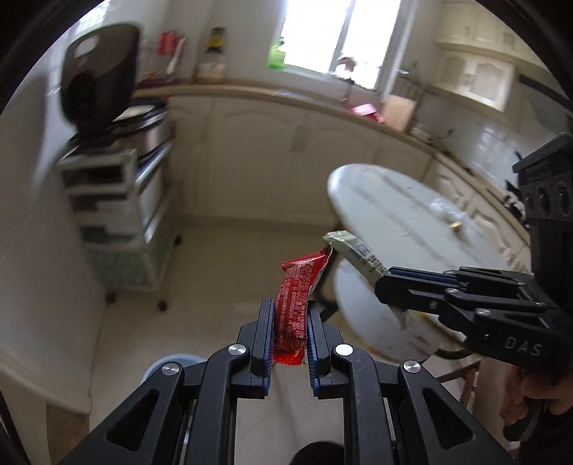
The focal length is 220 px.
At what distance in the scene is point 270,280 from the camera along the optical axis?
3.751 feet

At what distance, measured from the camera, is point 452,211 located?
55.7 centimetres

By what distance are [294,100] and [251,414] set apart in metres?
1.31

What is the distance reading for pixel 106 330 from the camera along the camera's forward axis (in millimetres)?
694

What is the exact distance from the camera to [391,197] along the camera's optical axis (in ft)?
1.53

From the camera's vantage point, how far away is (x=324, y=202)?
1334 mm

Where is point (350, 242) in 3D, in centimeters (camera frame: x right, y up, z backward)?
(4.3, -0.7, -14.9)

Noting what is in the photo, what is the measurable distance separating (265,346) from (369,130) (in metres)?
1.22

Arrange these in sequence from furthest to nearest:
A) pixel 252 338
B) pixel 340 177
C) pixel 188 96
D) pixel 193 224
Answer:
pixel 193 224 > pixel 188 96 > pixel 340 177 > pixel 252 338

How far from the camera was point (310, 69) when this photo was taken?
1.33 meters

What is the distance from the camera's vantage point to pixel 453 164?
1.02 meters

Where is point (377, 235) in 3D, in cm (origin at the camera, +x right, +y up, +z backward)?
(13.8, -0.3, -32.7)

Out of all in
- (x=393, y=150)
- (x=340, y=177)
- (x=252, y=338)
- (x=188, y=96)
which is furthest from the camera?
(x=393, y=150)

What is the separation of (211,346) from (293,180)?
909mm

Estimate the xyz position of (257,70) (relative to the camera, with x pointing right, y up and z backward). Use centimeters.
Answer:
(-19.5, 107.8, -121.9)

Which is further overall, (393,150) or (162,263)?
(393,150)

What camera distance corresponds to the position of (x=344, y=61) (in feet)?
3.57

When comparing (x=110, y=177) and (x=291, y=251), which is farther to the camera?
(x=291, y=251)

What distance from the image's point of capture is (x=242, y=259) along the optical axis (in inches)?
47.72

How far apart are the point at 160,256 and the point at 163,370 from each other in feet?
3.30

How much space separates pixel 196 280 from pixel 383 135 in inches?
48.47

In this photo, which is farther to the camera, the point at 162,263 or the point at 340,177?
the point at 162,263

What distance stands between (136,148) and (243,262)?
818 mm
